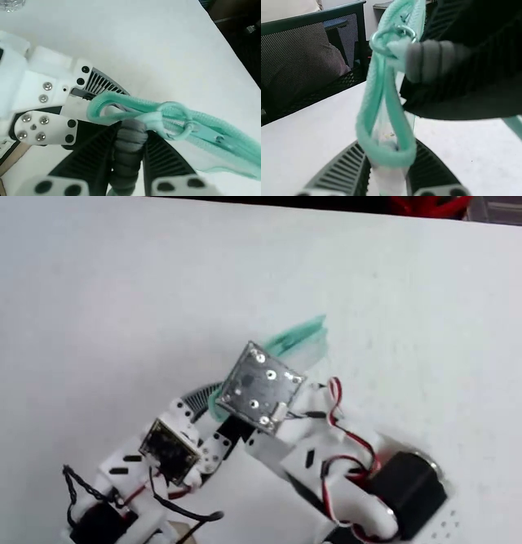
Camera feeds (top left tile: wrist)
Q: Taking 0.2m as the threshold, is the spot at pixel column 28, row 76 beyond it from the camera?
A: No.
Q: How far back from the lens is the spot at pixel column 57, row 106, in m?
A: 0.122m.
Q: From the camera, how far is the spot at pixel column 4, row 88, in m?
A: 0.096m.
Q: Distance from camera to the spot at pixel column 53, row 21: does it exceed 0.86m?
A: No.
